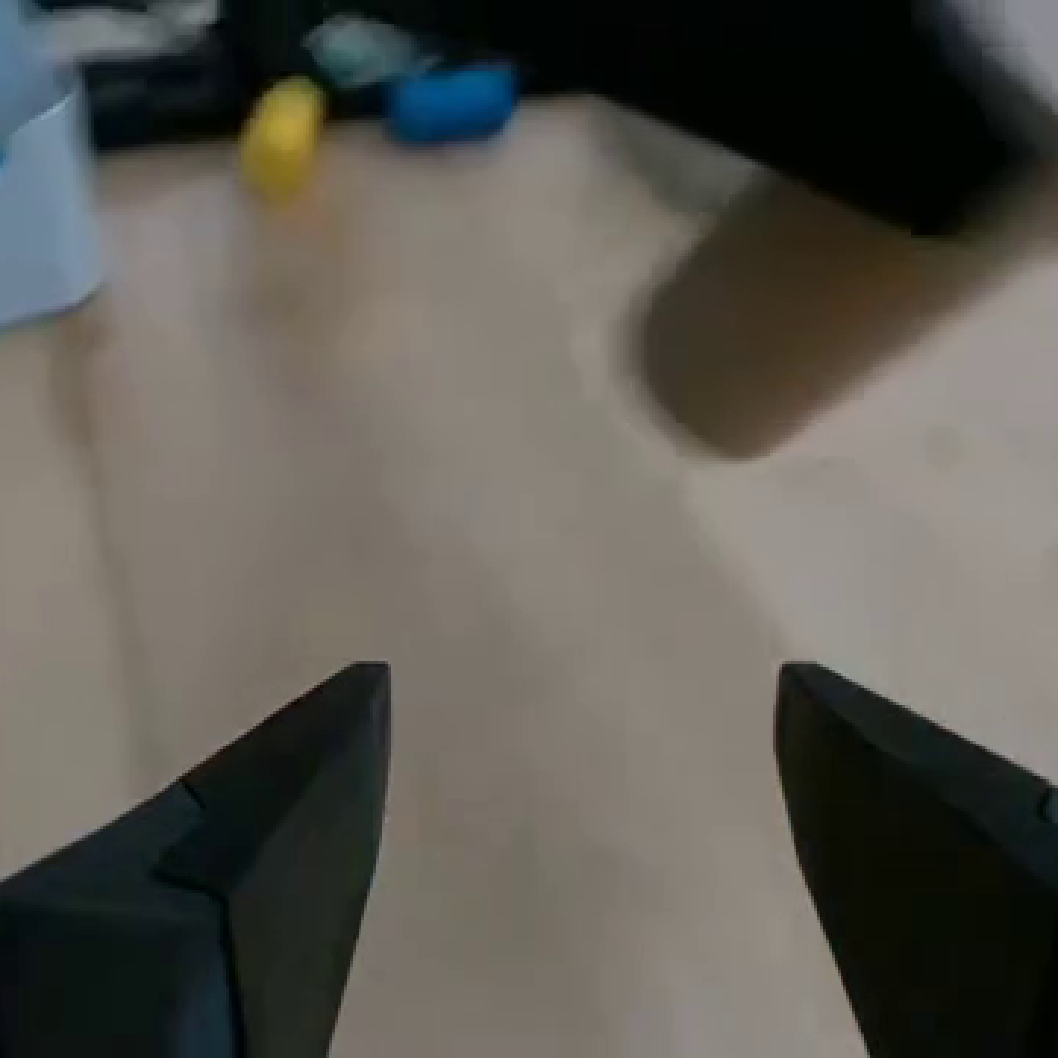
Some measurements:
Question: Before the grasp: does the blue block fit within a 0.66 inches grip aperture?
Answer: no

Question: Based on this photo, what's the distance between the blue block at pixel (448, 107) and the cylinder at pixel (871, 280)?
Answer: roughly 17.3 inches

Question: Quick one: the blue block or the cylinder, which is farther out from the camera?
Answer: the blue block

